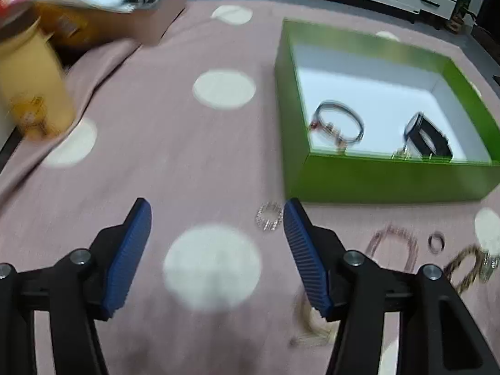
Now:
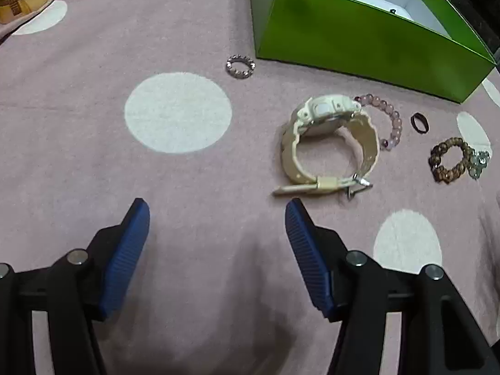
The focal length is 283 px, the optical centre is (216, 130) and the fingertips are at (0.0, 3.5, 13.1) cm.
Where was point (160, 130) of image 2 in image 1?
[197, 288]
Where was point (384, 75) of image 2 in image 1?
[407, 200]
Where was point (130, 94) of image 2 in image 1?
[168, 252]
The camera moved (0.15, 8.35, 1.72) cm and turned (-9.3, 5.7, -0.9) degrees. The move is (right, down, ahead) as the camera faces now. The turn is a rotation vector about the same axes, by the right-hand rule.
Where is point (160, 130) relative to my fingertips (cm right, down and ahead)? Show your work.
Match in image 1: (197, 288)
Lens distortion: too large to triangulate
Estimated depth ≈ 17.8 cm
Right of the camera = (x − centre x) × depth / focal length = (160 − 216) × 17.8 / 283 = -3.5 cm
Down from the camera = (y − centre y) × depth / focal length = (130 − 130) × 17.8 / 283 = 0.0 cm
Offset = (right, down, depth) − fingertips = (-3.5, 0.0, 17.8) − (0.0, 3.5, 13.1) = (-3.5, -3.5, 4.7) cm
If I closed now, would that point be between the fingertips? no
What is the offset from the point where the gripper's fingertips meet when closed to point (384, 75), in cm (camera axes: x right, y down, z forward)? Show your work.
Match in image 1: (407, 200)
Lens distortion: too large to triangulate
Estimated depth ≈ 22.8 cm
Right of the camera ≈ 15.8 cm
Down from the camera ≈ -5.2 cm
Offset = (right, down, depth) − fingertips = (15.8, -5.2, 22.8) − (0.0, 3.5, 13.1) = (15.8, -8.7, 9.7) cm
If I closed now, would that point be between the fingertips? no
